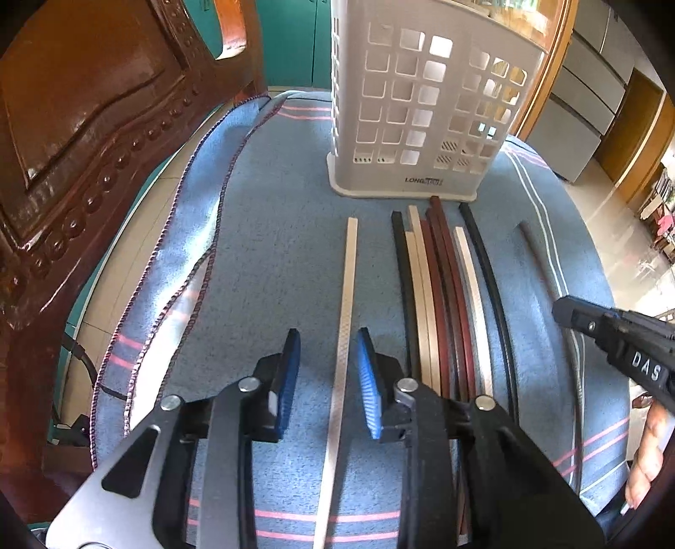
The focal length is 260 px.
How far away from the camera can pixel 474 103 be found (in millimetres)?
123

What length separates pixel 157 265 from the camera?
0.148 m

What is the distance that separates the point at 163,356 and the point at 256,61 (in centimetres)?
26.9

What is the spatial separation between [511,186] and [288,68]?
4.742 feet

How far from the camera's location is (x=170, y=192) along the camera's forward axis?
0.795 m

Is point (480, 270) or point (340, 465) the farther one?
point (480, 270)

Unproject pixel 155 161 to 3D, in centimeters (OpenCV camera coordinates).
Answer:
(-9.7, -6.2, 11.4)

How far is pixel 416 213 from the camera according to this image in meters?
0.184

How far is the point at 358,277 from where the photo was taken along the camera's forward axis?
157mm

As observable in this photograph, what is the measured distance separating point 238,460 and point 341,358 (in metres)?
0.088

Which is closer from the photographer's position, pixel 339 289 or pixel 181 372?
pixel 181 372

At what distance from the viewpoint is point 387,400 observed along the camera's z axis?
7.3cm

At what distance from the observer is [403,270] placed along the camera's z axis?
0.159 metres

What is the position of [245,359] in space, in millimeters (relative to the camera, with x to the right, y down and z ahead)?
(-42, 45, 123)

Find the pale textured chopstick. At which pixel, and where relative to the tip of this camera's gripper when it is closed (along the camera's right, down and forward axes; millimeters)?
(347, 296), offset (12, -21, 16)

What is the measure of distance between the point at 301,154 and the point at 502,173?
0.704 feet

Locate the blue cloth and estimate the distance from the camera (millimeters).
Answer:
(262,262), 153 millimeters

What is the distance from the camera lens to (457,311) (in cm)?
14.5
